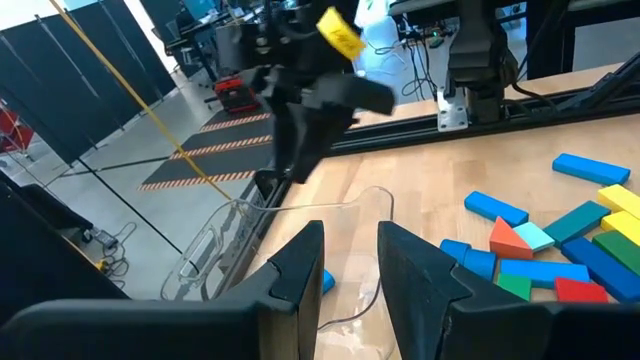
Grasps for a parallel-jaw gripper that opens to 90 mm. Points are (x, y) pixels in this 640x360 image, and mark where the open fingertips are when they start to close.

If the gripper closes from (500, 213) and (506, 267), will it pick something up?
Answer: Yes

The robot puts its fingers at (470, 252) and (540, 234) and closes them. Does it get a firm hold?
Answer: Yes

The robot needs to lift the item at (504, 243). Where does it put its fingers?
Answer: [[481, 251], [525, 235]]

